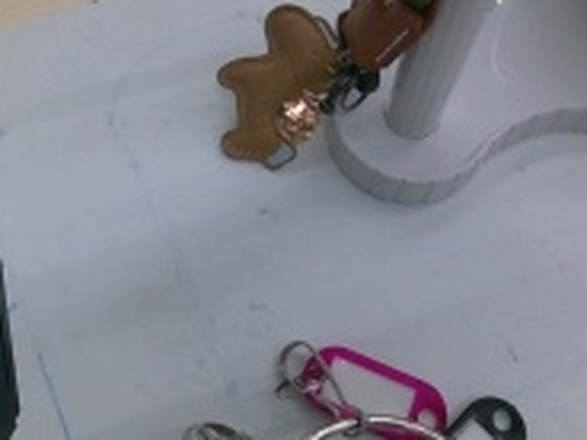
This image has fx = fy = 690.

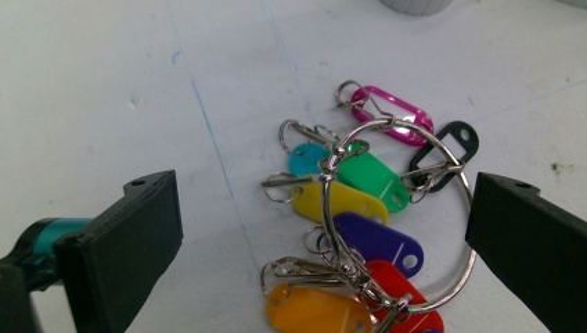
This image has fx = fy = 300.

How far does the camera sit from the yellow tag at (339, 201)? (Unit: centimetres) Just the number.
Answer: 14.3
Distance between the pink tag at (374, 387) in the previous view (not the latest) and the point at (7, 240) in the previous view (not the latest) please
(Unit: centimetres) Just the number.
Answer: 13.4
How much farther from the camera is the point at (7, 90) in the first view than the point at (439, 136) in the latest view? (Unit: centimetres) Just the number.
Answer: 10.0
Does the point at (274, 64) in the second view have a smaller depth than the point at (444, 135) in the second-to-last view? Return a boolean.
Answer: true
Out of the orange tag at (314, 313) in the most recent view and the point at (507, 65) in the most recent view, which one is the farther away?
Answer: point at (507, 65) in the most recent view
